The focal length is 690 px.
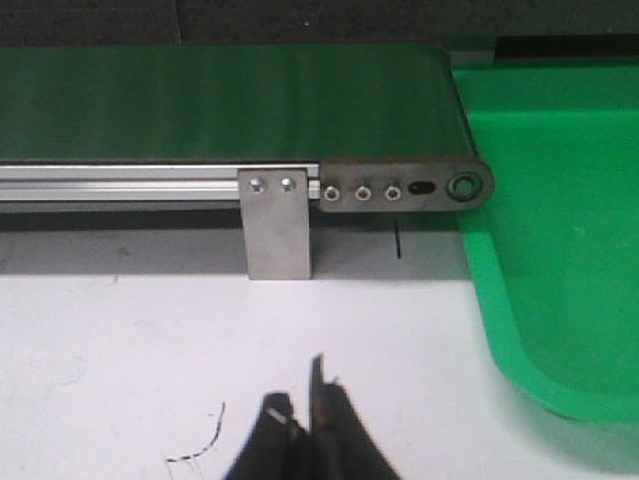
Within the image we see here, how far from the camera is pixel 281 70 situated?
0.411m

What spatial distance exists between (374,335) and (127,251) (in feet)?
0.495

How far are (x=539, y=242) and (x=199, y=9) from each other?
276mm

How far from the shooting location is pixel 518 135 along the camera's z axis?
491mm

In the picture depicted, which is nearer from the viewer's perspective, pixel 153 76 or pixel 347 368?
pixel 347 368

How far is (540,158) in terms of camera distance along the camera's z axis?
0.465 m

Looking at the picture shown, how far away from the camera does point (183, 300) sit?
355mm

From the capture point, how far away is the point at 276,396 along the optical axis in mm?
107

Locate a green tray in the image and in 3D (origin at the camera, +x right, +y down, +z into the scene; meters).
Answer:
[620,256], at (0.160, 0.009, 0.376)

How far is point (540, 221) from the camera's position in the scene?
403 millimetres

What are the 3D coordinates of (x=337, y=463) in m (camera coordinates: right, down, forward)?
(0.002, 0.028, 0.087)

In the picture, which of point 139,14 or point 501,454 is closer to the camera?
point 501,454

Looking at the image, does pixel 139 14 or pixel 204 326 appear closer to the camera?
pixel 204 326

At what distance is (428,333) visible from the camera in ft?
1.090

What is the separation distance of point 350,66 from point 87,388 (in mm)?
235

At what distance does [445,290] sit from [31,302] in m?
0.215

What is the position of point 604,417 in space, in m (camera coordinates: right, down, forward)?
(0.103, 0.064, 0.255)

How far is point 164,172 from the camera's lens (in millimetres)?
329
